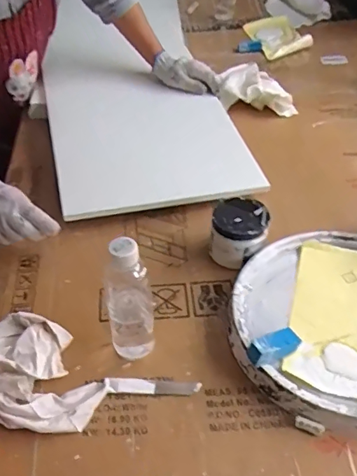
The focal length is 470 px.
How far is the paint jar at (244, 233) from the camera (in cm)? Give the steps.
Edge pixels: (239, 197), (239, 269)
Physical size ≈ 10.8 cm
Size in pixels = 269 - 197 = 72 px
Depth = focal length * physical size / size in pixels = 470 * 10.8 / 72 = 70.5 cm
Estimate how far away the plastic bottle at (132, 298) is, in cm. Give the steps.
Edge pixels: (117, 237), (139, 359)
Physical size ≈ 15.2 cm
Size in pixels = sqrt((139 - 117)^2 + (359 - 237)^2) = 124 px
Depth = focal length * physical size / size in pixels = 470 * 15.2 / 124 = 57.6 cm
